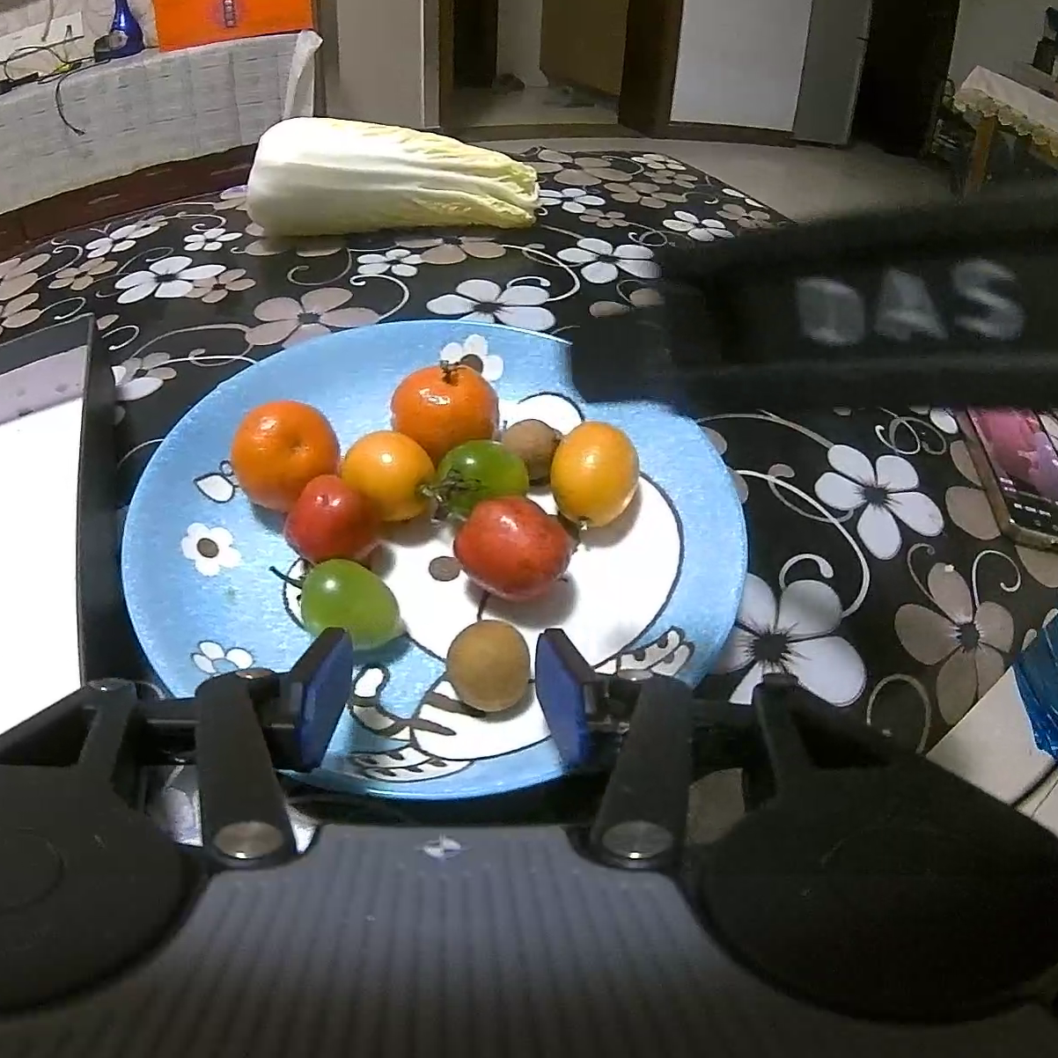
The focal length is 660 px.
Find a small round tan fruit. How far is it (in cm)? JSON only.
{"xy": [488, 659], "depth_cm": 17.4}
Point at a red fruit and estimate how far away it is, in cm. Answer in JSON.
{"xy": [512, 544], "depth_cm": 19.3}
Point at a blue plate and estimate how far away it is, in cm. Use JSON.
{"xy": [209, 607], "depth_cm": 20.1}
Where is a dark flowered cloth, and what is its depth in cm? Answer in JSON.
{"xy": [888, 591], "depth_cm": 21.6}
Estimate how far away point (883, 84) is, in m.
2.521
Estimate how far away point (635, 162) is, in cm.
58.9
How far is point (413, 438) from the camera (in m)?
0.231
